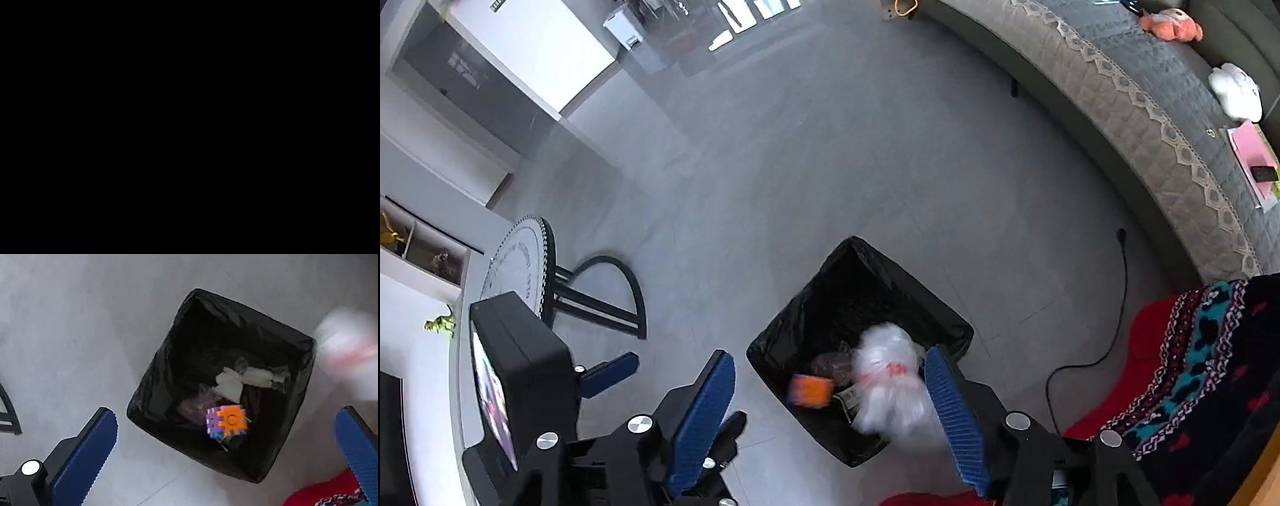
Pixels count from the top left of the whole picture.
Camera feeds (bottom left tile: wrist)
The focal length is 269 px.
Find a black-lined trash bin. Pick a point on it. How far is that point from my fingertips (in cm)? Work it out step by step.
Where the fingertips would meet: at (227, 413), depth ~ 13.1 cm
Black-lined trash bin: at (178, 343), depth ~ 62.3 cm
Forward = object depth - fingertip depth = 62.3 - 13.1 = 49.2 cm
Right of the fingertips ~ -11.5 cm
Down from the fingertips ~ -3.5 cm
Distance = sqrt(forward**2 + right**2 + down**2) = sqrt(49.2**2 + (-11.5)**2 + (-3.5)**2) = 50.6 cm
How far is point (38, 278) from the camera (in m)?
0.879
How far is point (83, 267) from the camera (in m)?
0.883
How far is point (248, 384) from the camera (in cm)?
71.9
